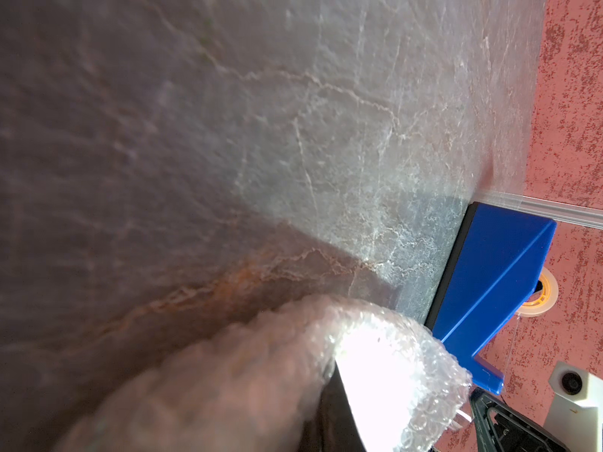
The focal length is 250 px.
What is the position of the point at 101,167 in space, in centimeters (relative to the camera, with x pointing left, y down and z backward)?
(3.5, -0.9, -4.7)

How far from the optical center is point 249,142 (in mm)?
64

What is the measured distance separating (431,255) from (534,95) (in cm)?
38.3

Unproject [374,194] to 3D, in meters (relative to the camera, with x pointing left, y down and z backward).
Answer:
(-0.033, -0.013, -0.112)

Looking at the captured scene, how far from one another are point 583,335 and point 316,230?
787 mm

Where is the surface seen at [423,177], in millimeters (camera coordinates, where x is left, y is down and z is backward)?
(-73, -27, -145)

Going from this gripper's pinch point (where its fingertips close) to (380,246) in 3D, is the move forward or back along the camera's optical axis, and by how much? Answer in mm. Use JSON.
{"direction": "forward", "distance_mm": 33}

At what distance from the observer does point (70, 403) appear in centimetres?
5.3

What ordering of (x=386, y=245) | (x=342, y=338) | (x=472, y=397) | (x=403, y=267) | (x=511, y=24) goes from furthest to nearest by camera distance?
(x=472, y=397), (x=511, y=24), (x=403, y=267), (x=386, y=245), (x=342, y=338)

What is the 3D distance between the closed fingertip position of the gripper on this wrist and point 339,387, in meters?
0.02

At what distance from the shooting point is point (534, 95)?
36.8 centimetres

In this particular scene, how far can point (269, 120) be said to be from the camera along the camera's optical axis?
6.6 cm

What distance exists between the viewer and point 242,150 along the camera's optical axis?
6.4 cm

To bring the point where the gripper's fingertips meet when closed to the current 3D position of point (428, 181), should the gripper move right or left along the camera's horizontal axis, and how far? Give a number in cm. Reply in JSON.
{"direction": "right", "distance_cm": 7.2}

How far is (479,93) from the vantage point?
177mm

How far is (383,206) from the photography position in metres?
0.12

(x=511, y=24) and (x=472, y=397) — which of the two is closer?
(x=511, y=24)

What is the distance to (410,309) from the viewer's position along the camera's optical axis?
0.632 ft

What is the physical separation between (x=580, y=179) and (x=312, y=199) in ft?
2.31

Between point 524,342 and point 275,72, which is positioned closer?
point 275,72

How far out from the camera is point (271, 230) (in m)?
0.08

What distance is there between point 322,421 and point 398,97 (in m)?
0.11

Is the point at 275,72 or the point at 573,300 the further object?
the point at 573,300

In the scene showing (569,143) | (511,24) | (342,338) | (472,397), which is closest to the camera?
(342,338)

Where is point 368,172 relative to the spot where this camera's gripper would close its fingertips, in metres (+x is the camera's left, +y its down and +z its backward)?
(-0.020, -0.071, -0.008)

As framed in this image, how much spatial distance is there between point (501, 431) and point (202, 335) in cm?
32.0

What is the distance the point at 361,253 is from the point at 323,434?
69 millimetres
